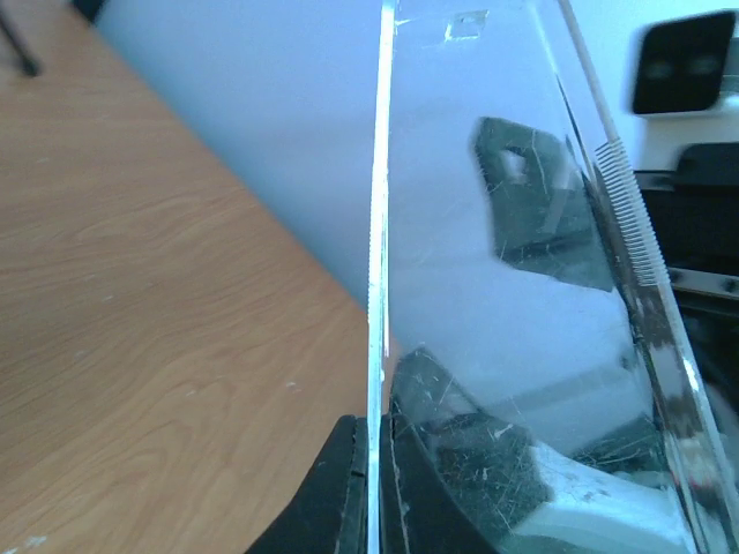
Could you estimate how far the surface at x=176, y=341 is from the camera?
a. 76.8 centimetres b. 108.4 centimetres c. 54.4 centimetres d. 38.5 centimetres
d.
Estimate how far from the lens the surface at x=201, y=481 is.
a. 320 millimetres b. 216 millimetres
a.
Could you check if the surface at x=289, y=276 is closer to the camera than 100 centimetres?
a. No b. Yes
b.
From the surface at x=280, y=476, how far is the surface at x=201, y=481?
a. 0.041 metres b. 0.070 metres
b.
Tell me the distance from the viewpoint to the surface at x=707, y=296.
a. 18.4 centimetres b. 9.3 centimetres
a.
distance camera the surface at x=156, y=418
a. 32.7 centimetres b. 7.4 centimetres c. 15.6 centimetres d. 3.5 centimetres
a.
